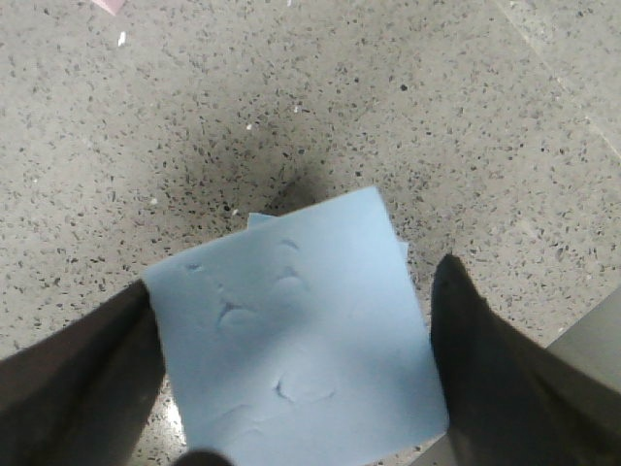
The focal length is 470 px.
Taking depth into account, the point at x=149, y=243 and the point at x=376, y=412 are 15.3 cm apart.
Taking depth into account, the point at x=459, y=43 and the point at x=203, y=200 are 14.6 cm apart.
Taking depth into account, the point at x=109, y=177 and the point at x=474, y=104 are 17.9 cm apart.
